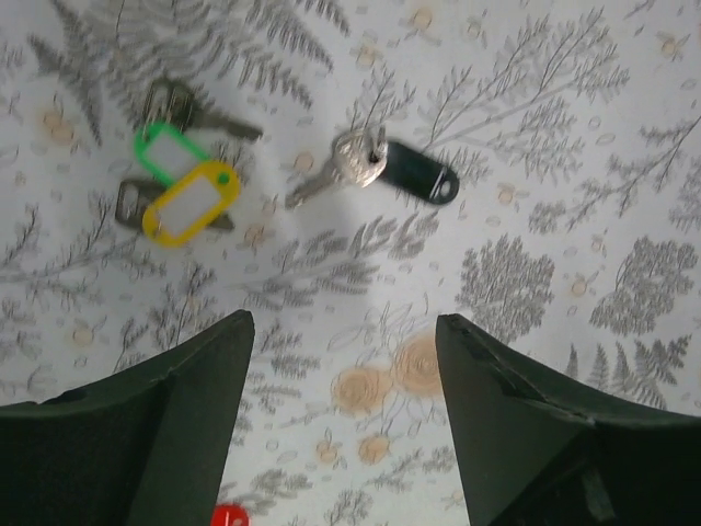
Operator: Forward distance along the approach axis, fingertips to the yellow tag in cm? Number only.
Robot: 7.0
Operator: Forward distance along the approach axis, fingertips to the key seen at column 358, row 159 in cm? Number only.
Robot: 9.3
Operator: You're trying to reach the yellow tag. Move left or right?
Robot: left
